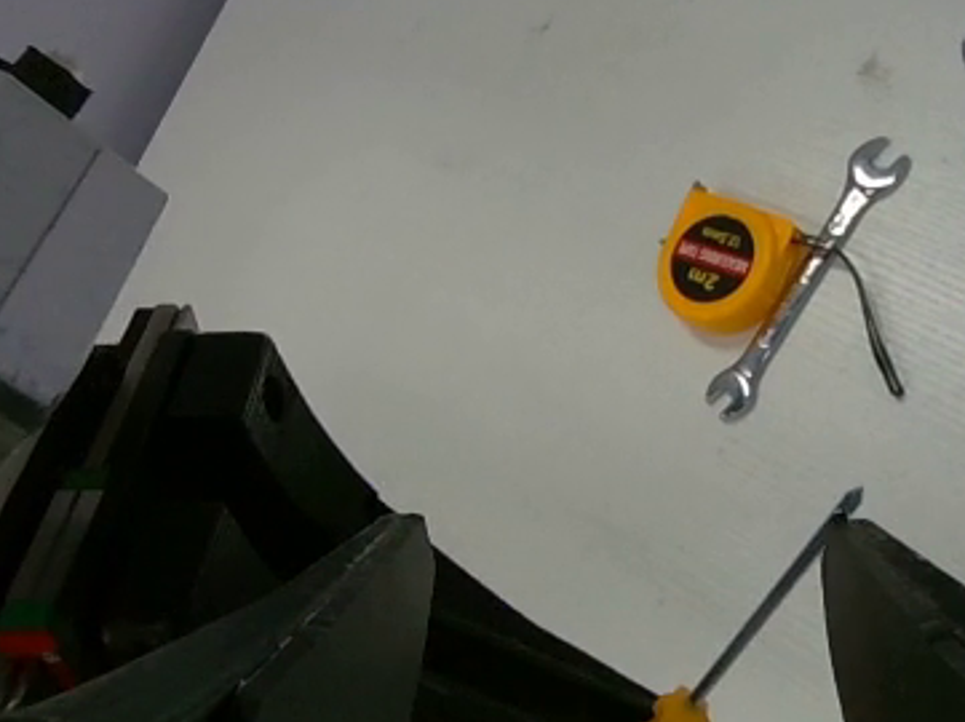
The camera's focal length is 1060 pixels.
Drawing a vertical line through the tape measure strap at 872,332, how many of the round yellow-orange tape measure at 725,260 and the tape measure strap at 872,332 lie strictly to its right in the picture: none or one?
A) none B) one
A

Taking x as the pixel column, increasing rightward, which object would argmax over x return: the round yellow-orange tape measure at 725,260 or the tape measure strap at 872,332?
A) the tape measure strap B) the round yellow-orange tape measure
A

In a left-to-right mirrored copy of this picture, which half holds the silver wrench at 811,276: left or right?
A) left B) right
A

On a round trip from its current spot to the silver wrench at 811,276 and back, does the gripper's return leg head left in the camera view?
A) no B) yes
B

